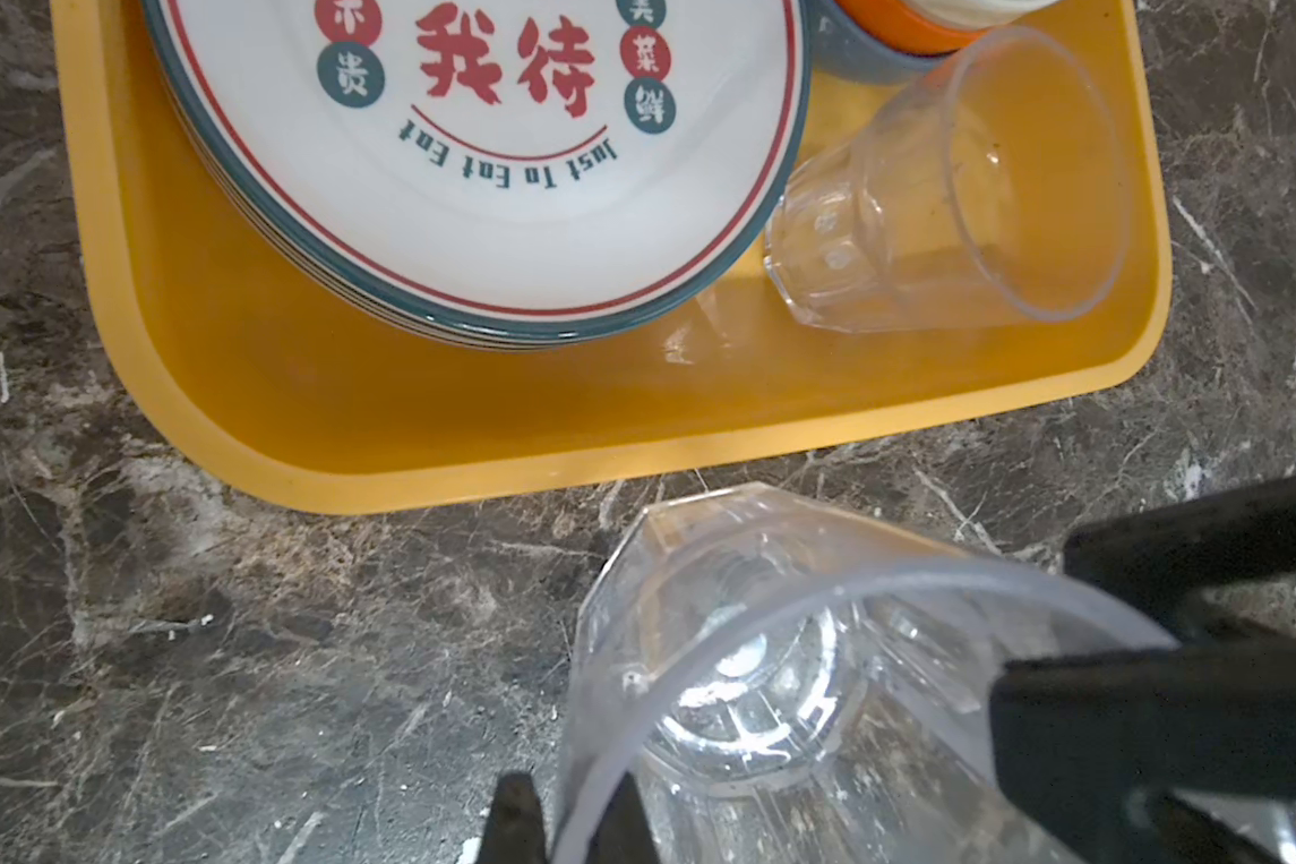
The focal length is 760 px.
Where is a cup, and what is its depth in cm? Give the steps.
Position in the image: (959, 221)
Edges: (884, 105), (1020, 322)
Size in pixels = sqrt((1020 - 884)**2 + (322 - 105)**2) = 256 px
True size ~ 7.4 cm
Distance = focal length * true size / size in pixels = 760 * 7.4 / 256 = 22.0 cm
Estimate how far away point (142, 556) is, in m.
0.209
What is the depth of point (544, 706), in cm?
24.9
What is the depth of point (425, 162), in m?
0.219
